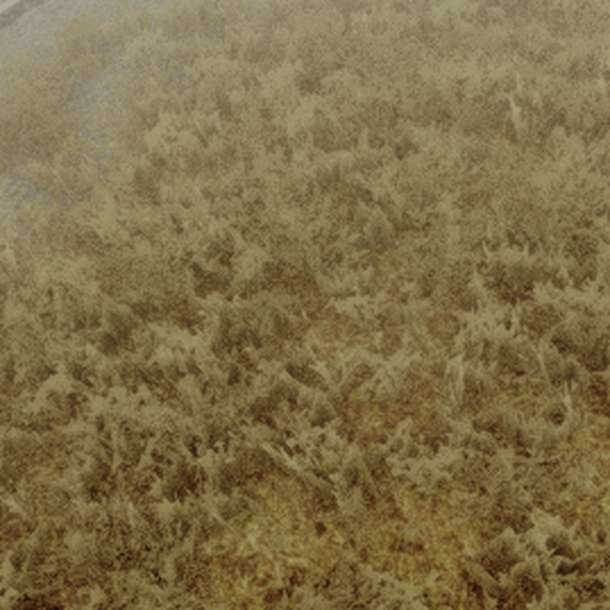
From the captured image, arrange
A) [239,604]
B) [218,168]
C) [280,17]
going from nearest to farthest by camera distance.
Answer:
1. [239,604]
2. [218,168]
3. [280,17]

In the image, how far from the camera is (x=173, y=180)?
6424 mm

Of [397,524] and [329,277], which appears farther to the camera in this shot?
[329,277]

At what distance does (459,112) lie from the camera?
6.12 metres

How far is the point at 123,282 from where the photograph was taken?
532cm

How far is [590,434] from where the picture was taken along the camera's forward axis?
4511 mm

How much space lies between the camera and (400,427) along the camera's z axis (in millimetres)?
4360

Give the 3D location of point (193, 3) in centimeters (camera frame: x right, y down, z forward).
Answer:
(-123, -334, 760)

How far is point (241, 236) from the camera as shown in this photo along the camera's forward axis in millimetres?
5336

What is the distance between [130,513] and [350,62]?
4.32m

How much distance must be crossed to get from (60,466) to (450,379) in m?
2.59

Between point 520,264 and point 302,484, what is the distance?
2.02 meters

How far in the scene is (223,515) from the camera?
4414 millimetres

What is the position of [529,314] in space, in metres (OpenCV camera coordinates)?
(1.41, 0.03, 5.06)

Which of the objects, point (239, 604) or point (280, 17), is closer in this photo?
point (239, 604)

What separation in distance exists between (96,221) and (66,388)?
141 cm

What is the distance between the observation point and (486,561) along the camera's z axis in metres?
4.16

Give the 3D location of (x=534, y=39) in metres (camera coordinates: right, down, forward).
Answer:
(2.00, -2.39, 6.65)

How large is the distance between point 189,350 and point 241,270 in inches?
29.2

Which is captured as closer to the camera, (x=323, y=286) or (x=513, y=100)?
(x=323, y=286)

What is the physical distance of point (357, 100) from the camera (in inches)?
233

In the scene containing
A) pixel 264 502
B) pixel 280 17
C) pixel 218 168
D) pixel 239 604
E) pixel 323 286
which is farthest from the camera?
pixel 280 17

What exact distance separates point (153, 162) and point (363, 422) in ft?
10.6
